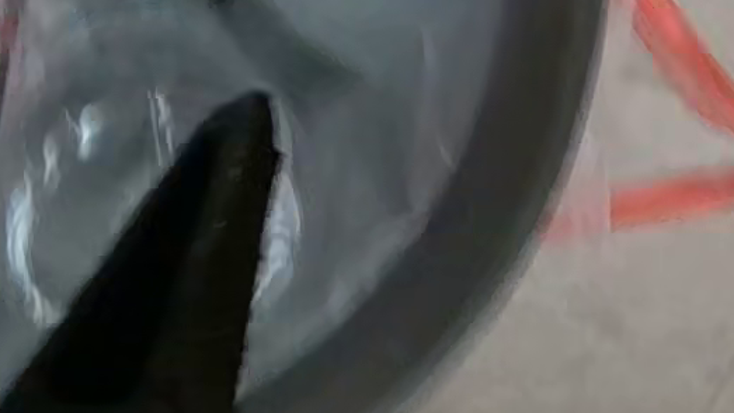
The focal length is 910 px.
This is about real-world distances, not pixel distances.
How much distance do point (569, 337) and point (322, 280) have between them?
357 millimetres

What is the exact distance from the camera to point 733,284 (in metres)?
0.49

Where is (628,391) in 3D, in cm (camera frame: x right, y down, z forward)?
(15.7, 11.1, 53.5)

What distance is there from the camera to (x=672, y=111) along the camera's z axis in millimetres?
438

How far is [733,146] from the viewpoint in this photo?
0.45 metres

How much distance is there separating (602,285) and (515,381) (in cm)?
8.3

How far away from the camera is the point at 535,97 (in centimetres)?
15.0

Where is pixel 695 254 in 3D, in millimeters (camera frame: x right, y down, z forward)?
(181, 27, 483)

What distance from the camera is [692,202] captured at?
1.527ft

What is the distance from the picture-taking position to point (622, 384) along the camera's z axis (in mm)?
533

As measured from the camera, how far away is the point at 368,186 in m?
0.18

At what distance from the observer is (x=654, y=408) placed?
54.1 cm
